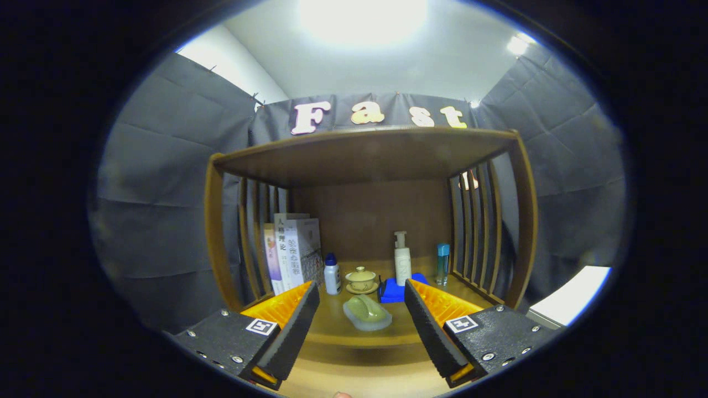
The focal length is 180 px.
The actual distance between the slim blue bottle @ x=442, y=262 and the green soap @ x=365, y=309 is close to 27 centimetres.
The actual distance between the blue cloth @ x=394, y=291 and the small lidded cup @ x=360, y=278 is close to 10 centimetres.
The actual distance between the wooden desk @ x=332, y=323 and the tall pump bottle @ x=402, y=260 is close to 27 centimetres.
